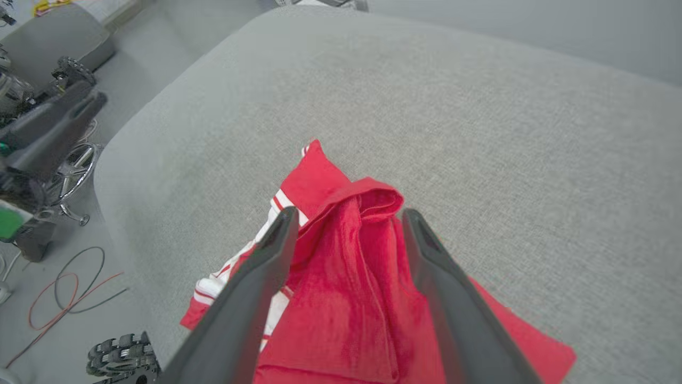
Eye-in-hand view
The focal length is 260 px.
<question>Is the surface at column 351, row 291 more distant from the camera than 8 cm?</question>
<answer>yes</answer>
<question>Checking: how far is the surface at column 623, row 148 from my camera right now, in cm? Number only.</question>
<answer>18.8</answer>
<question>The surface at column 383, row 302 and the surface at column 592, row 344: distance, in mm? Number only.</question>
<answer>119</answer>
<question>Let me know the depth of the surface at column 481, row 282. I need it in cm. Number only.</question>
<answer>17.1</answer>
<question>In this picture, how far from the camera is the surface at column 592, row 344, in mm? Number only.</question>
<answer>140</answer>
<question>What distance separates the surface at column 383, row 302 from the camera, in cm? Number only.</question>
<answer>15.3</answer>
